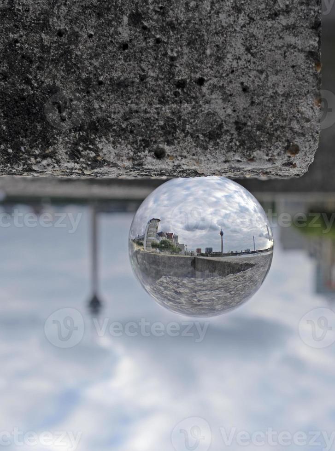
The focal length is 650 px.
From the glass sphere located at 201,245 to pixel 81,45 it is 0.12m.
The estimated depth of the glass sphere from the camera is 0.36m.
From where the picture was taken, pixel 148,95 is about 0.34m away.
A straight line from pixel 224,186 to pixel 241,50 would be 0.08m long.
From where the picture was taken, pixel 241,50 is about 0.33m away.
